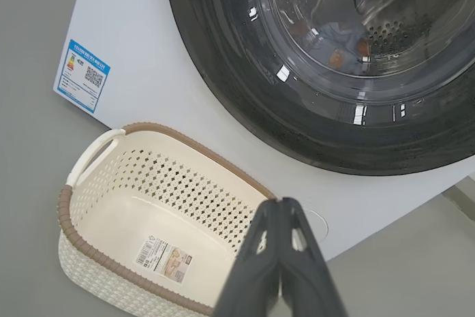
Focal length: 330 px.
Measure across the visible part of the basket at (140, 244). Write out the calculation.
True size ≈ 23.4 cm
Endpoints: (110, 302), (194, 141)
Size in the image = √((194 − 110)² + (302 − 141)²) = 182 px
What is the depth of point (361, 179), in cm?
52.2
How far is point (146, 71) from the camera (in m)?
0.477
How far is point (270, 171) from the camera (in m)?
0.548
